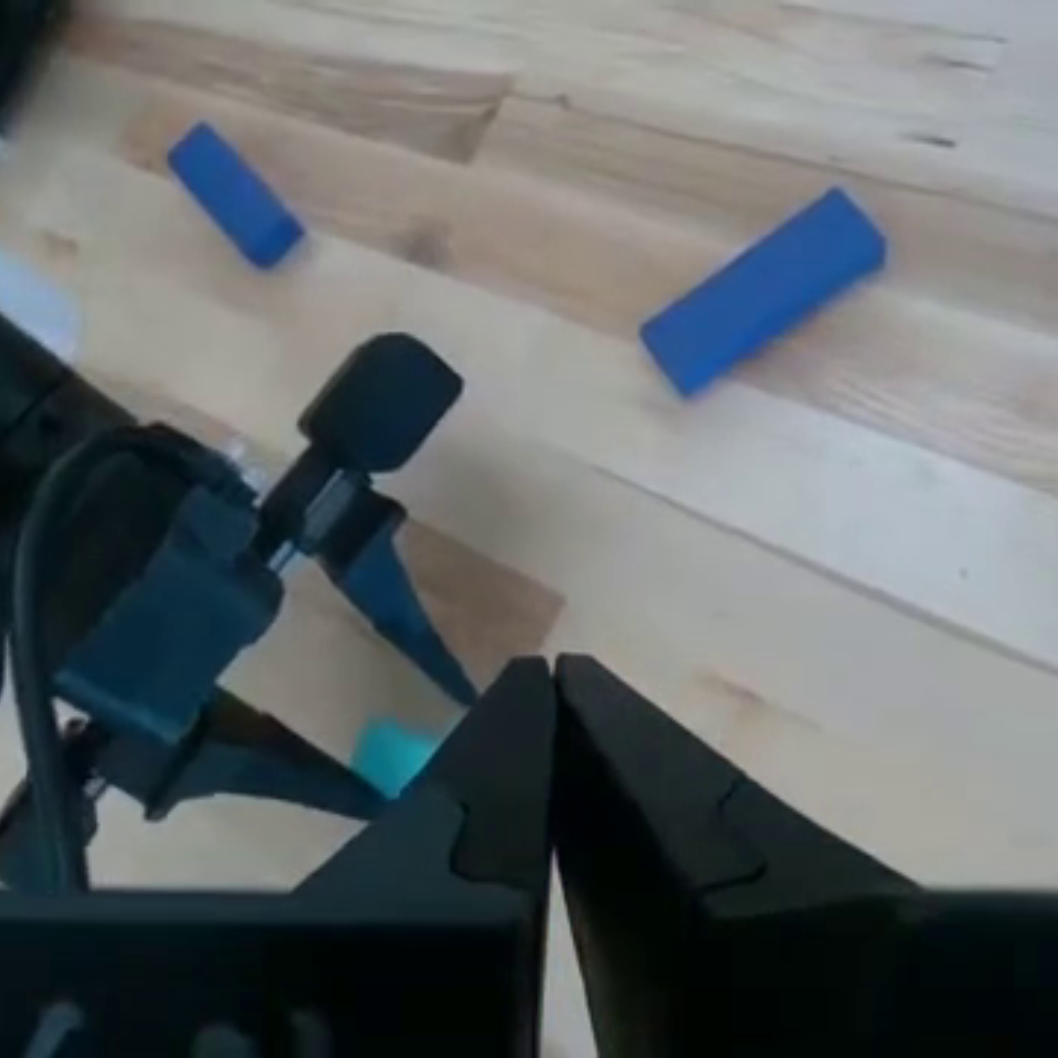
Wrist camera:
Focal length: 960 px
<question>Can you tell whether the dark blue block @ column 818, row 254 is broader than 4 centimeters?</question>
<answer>No</answer>
